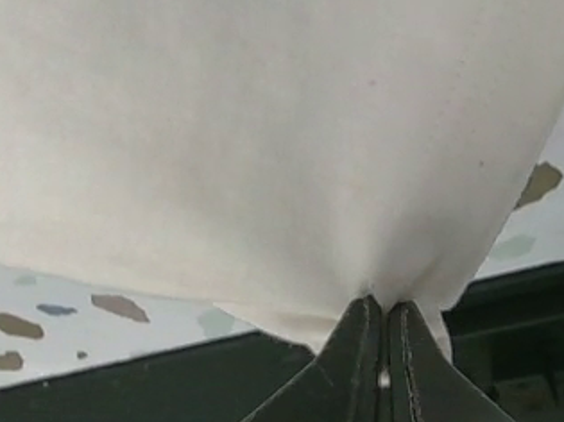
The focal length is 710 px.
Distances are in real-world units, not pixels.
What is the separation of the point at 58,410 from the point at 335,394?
242 millimetres

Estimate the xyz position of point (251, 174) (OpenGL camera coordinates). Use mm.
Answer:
(-6, 8, -162)

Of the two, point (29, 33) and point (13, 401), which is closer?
point (29, 33)

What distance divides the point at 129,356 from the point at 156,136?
0.13 m

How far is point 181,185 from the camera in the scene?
168 millimetres

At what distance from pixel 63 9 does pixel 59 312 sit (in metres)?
0.13

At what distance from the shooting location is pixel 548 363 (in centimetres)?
23.0

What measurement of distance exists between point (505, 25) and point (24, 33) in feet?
0.30

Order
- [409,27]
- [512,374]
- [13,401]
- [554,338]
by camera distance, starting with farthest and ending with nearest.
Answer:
[13,401], [512,374], [554,338], [409,27]

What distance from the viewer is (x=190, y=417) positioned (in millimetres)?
298

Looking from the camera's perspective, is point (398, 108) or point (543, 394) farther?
point (543, 394)

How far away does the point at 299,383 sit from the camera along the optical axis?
9.6 centimetres

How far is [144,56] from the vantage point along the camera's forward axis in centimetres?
14.3

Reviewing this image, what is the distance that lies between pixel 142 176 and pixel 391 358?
0.277 feet

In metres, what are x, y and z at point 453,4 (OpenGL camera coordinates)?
(0.032, 0.038, -0.128)

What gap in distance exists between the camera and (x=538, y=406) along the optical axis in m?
0.25

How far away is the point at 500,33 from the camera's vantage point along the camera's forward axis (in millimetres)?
132

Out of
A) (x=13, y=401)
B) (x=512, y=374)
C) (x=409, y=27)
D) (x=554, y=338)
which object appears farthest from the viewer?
(x=13, y=401)

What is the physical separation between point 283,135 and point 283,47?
0.070 feet

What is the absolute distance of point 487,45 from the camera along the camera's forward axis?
13.4 centimetres

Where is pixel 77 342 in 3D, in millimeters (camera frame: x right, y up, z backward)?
(-70, -46, -260)

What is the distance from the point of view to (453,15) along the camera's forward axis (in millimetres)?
130
